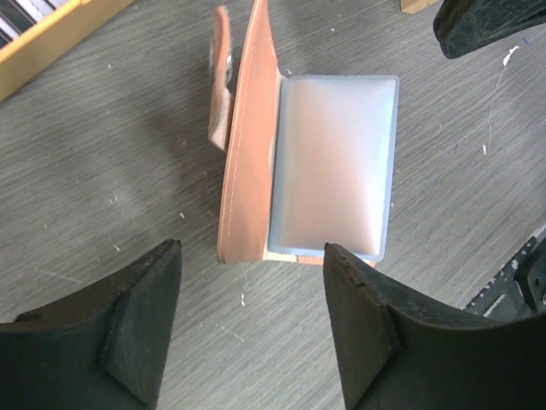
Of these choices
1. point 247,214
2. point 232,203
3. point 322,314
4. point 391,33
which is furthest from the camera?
point 391,33

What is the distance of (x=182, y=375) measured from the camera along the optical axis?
0.18 m

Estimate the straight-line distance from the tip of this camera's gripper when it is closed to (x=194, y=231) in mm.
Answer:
51

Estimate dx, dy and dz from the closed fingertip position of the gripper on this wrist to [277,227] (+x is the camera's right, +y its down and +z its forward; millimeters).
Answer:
(11, -7, 46)

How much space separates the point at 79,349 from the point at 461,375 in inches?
2.50

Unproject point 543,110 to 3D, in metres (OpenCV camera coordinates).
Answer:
(0.245, -0.086, 0.343)

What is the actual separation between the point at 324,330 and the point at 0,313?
16.8 centimetres

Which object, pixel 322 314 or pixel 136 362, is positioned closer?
pixel 136 362

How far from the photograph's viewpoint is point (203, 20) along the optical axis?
0.628 feet

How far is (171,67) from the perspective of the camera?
0.601 ft

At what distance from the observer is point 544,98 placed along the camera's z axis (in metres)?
0.34

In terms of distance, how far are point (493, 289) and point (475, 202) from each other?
0.07 m

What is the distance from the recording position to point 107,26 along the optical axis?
0.554ft

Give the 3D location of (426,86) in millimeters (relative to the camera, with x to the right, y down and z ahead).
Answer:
(111, -86, 271)

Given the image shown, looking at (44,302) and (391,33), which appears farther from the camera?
(391,33)

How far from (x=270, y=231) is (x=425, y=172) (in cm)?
13.9

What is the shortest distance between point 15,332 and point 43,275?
0.416 ft

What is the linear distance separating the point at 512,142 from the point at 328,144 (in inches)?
8.58

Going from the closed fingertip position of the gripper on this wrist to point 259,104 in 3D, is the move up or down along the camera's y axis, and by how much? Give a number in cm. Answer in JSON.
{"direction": "up", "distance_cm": 6.1}

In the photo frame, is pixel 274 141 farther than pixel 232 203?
Yes

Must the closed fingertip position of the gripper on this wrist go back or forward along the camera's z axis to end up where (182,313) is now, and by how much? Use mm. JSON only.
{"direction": "forward", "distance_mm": 36}

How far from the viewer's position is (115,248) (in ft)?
0.56

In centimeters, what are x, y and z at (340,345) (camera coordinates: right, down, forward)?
(2.2, 4.6, 12.1)

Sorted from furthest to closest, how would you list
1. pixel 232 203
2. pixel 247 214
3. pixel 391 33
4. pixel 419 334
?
1. pixel 391 33
2. pixel 247 214
3. pixel 232 203
4. pixel 419 334

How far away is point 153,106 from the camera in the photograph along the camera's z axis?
0.18 m

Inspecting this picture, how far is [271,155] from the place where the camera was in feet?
0.62

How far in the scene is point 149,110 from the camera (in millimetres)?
178
